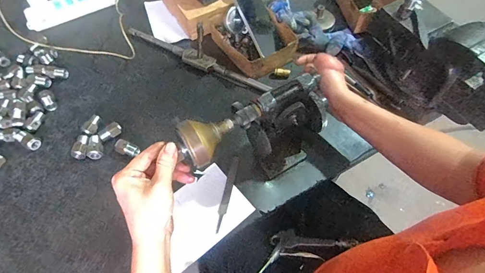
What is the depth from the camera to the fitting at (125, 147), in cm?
56.0
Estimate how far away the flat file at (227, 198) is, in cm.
52.7
